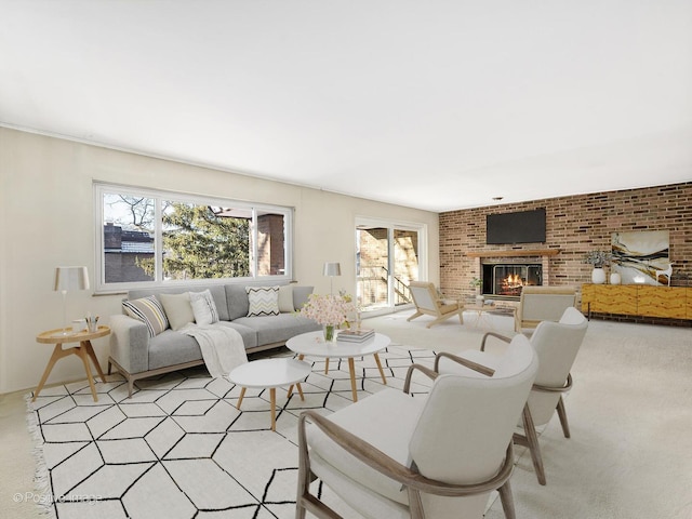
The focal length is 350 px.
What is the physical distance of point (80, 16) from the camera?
1875 mm

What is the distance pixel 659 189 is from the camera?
20.9 ft

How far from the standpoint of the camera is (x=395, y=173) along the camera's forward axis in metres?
5.22

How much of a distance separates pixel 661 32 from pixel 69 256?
5190 mm

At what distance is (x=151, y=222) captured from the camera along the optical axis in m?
4.36

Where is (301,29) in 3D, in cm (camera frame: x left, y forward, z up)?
(26, 200, 133)

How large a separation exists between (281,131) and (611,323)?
6.73 metres

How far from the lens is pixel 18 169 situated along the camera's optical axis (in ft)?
11.0

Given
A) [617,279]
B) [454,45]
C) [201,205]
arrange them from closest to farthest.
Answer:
1. [454,45]
2. [201,205]
3. [617,279]

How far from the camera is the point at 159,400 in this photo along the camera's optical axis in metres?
3.02

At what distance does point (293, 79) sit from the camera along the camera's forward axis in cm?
254

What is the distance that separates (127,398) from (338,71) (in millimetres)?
3229

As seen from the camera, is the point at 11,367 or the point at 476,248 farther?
the point at 476,248

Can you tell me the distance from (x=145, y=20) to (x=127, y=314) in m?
2.86

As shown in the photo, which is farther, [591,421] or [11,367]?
[11,367]

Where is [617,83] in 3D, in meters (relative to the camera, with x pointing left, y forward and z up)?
(-2.06, 2.63, 1.33)

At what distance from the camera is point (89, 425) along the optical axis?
2568 millimetres

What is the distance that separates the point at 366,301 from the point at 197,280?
373cm

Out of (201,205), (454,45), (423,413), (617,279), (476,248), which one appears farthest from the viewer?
(476,248)

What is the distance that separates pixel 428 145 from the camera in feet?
13.1

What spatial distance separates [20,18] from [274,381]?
2.60 meters

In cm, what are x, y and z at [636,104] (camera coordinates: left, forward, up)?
(-249, 298, 133)

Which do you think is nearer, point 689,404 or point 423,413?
point 423,413
